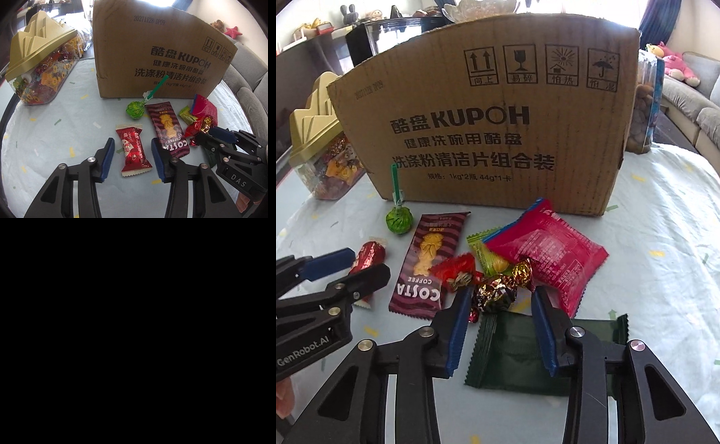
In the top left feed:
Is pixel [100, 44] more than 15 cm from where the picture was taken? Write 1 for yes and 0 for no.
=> 0
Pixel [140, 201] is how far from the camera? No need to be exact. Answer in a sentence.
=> The camera is 9 cm from pixel [140, 201].
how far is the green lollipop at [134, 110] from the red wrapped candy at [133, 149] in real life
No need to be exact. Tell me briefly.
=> Around 5 cm, point to point.
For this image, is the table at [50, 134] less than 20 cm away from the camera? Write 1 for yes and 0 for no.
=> 1
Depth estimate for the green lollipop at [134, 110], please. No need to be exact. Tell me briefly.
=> Depth: 14 cm.
